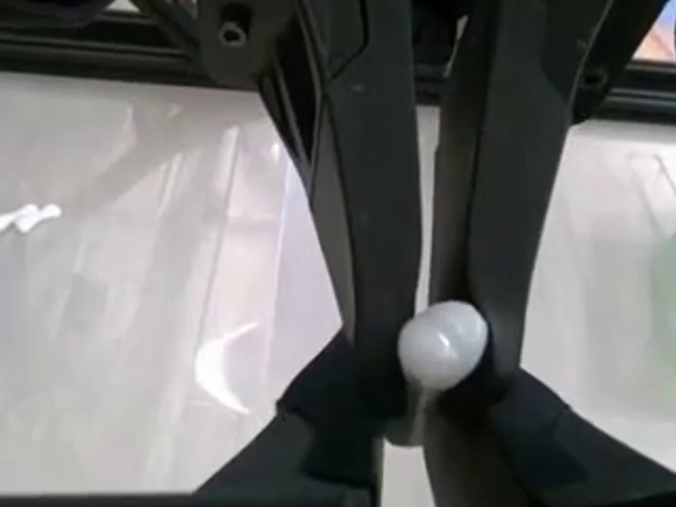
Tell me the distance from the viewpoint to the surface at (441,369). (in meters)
about 0.072 m
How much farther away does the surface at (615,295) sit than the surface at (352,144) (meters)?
about 0.315 m
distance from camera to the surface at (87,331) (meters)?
about 0.338 m
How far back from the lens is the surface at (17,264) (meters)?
about 0.363 m
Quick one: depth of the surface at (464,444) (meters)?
about 0.079 m
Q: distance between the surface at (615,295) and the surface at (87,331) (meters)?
about 0.289 m
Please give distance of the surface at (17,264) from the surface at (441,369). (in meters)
about 0.342 m
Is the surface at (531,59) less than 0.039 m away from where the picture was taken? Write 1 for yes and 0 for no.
0
